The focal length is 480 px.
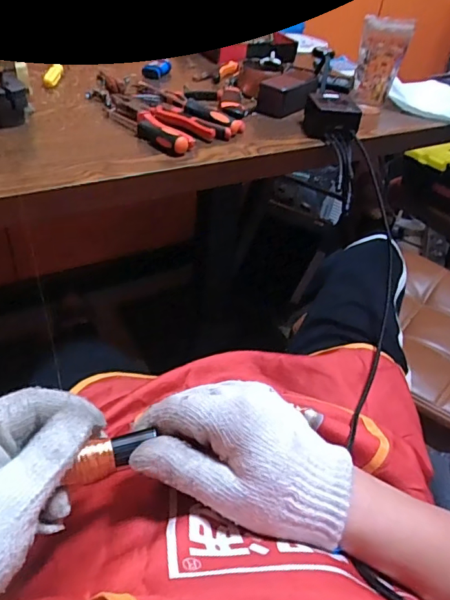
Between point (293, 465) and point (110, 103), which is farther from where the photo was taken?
point (110, 103)

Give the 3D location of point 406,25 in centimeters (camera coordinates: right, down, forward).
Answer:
(29.2, -44.3, 76.7)

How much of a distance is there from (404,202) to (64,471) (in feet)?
4.390

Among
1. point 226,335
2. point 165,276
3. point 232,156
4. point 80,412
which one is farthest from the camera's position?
point 226,335

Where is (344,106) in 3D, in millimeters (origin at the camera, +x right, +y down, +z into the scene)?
(181, -294, 723)

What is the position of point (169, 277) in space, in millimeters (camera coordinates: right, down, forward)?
(-146, -59, 1253)

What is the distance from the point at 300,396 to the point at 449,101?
71.0cm

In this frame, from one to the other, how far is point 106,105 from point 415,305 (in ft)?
2.273

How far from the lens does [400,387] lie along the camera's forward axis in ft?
1.988

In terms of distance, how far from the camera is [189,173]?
1.085 meters

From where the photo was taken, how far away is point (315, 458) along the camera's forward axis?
0.985ft

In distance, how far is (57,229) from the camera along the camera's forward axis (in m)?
1.143

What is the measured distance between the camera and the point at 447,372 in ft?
2.746

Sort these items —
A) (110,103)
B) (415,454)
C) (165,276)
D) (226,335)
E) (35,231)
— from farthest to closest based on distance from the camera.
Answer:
(226,335), (165,276), (35,231), (110,103), (415,454)

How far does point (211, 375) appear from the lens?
0.587m

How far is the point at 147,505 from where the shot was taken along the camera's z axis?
1.041 feet

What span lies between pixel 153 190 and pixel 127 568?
37.75 inches

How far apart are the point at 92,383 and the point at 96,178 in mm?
259

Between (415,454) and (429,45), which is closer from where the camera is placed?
(415,454)

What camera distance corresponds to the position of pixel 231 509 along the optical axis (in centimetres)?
28.5

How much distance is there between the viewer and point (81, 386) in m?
0.601

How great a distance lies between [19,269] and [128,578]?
1052 mm

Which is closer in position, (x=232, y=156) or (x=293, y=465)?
(x=293, y=465)
